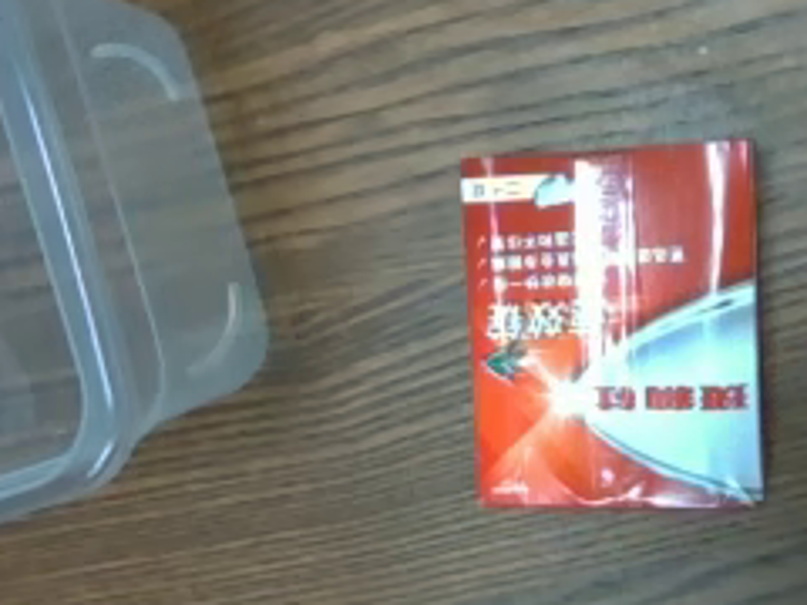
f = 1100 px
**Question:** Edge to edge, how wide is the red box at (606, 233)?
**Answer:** 6.8 centimeters

